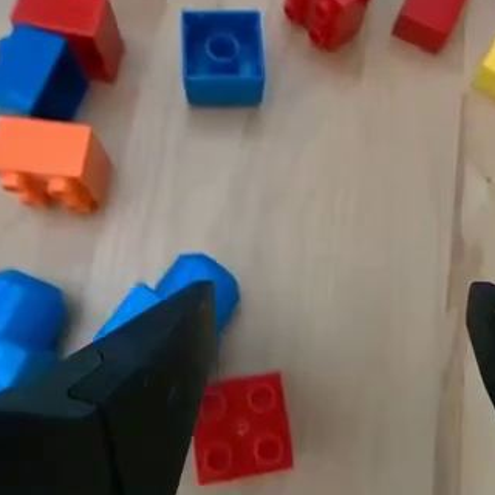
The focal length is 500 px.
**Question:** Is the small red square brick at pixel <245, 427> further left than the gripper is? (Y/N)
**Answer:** Y

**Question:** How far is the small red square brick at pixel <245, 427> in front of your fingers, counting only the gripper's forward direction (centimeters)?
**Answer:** about 3 cm

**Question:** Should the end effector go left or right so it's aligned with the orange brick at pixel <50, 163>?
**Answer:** left

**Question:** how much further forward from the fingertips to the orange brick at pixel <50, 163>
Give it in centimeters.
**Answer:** about 7 cm

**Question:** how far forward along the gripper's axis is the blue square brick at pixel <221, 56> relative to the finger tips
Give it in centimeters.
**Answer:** about 12 cm

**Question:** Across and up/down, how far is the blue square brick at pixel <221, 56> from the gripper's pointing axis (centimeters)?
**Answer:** left: 4 cm and up: 5 cm

